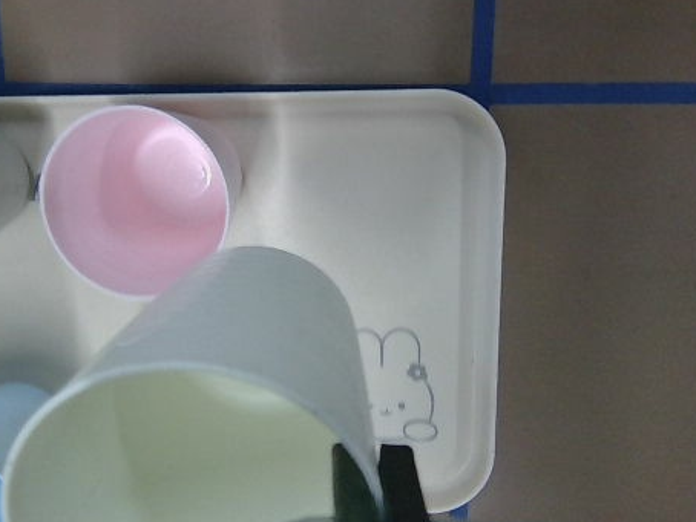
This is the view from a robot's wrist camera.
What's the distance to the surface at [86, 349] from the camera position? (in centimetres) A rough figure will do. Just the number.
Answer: 38
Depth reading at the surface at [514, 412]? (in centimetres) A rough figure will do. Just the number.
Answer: 39
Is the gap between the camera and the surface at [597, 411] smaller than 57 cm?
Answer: Yep
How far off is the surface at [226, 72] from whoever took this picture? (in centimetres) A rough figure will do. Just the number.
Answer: 34
